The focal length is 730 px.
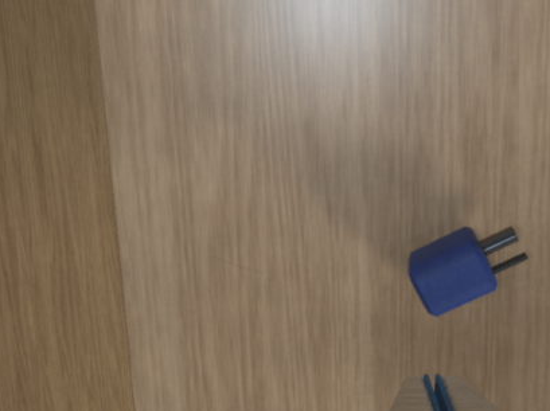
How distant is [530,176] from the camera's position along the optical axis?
31.8cm

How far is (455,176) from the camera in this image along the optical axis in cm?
32.4

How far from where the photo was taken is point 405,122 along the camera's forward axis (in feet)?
1.060

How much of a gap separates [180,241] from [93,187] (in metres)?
0.922

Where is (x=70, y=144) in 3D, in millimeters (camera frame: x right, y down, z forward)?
(-337, -101, 1229)

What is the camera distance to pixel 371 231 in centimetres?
33.6

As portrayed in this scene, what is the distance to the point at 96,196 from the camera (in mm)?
1241

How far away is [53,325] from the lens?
130.6 cm

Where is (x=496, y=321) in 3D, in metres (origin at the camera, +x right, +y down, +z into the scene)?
(0.102, 0.054, 0.334)

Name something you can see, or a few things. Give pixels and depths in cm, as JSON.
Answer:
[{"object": "charger", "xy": [459, 267], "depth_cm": 29.5}]

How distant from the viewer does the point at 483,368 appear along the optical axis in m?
0.340

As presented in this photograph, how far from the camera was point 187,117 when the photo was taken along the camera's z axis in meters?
0.340
